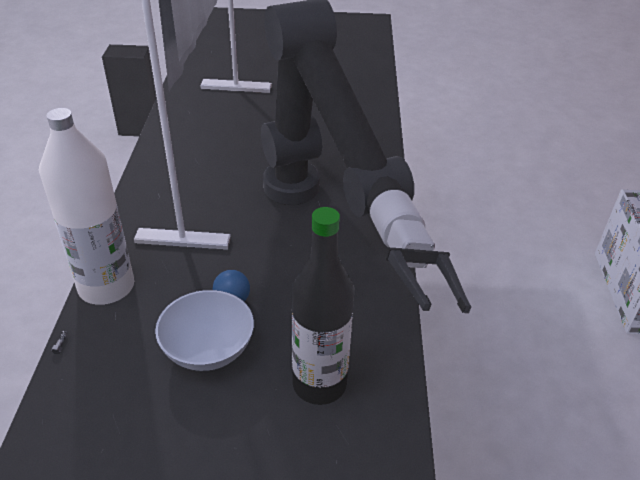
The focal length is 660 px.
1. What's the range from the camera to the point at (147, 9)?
0.853 meters
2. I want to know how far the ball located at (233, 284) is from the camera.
0.983 meters
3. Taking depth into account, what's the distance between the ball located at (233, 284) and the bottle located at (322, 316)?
0.251 meters
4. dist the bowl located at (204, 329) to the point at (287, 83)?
0.405 meters
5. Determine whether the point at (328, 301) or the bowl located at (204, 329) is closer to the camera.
The point at (328, 301)
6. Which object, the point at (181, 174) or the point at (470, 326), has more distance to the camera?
The point at (470, 326)
